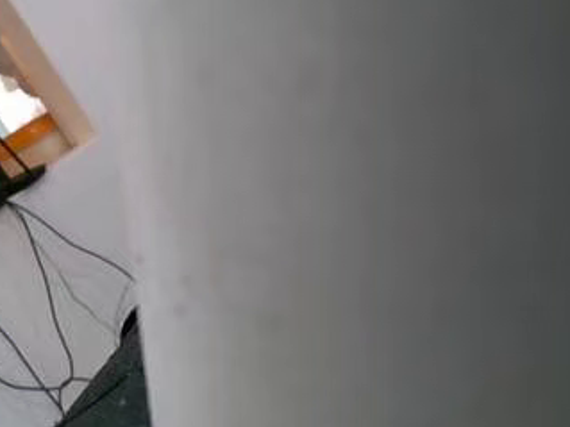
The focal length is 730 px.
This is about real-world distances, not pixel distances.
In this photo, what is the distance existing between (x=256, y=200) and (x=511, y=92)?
0.018m

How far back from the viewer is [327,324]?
0.050 m

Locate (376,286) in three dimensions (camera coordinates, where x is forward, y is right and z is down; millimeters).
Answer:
(48, 6, 5)

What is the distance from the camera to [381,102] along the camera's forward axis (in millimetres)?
44

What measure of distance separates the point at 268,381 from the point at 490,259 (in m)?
0.019

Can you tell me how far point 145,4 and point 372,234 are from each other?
0.072ft

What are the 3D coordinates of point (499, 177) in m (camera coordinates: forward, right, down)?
(0.044, 0.013, -0.002)

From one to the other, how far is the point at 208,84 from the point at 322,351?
20 millimetres

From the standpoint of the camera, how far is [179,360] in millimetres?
58

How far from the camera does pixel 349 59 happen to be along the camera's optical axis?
4.3cm

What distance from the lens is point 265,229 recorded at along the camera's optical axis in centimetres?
4.9

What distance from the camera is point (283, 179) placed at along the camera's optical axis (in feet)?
0.154

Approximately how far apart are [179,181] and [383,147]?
1.5 centimetres

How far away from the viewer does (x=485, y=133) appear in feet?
0.142

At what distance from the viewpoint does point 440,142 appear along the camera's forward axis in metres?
0.044

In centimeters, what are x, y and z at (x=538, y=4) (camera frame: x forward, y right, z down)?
(4.0, 1.5, -1.2)

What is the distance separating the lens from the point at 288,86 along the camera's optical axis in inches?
1.76
